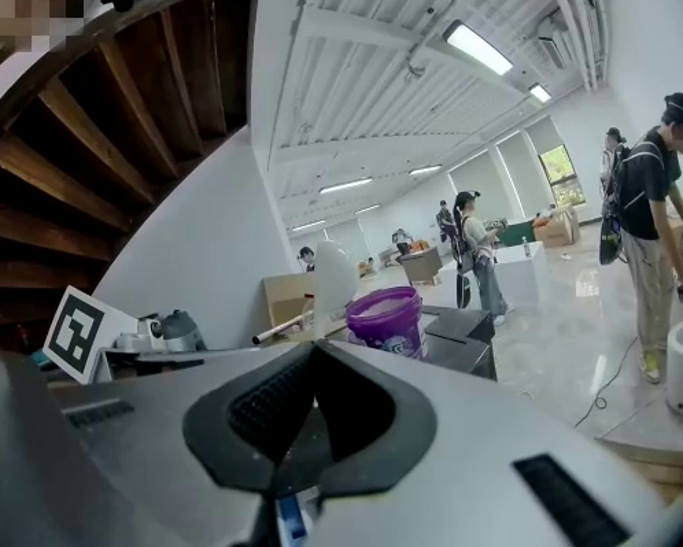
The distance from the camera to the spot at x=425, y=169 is 13.8ft.
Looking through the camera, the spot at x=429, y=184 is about 14.8ft away.
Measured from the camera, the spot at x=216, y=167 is 4.5ft away.
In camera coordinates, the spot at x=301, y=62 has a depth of 3.6ft.
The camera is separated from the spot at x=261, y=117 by 4.3ft.
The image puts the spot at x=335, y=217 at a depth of 15.3ft.
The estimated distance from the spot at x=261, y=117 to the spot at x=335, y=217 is 11.1ft.
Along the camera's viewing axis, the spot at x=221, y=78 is 3.0ft out.
